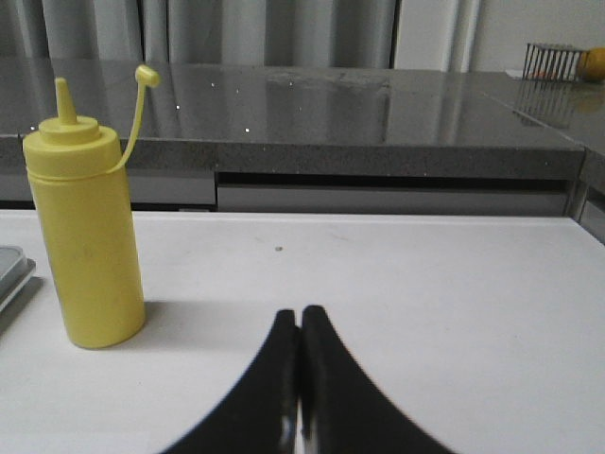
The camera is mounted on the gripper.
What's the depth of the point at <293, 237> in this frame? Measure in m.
0.546 m.
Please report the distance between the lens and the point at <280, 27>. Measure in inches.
44.1 in.
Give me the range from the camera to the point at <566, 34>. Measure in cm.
111.7 cm.
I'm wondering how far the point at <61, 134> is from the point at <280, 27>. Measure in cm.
91.2 cm.
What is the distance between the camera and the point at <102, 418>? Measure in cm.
31.3 cm.
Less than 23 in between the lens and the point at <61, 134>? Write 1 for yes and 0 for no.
1
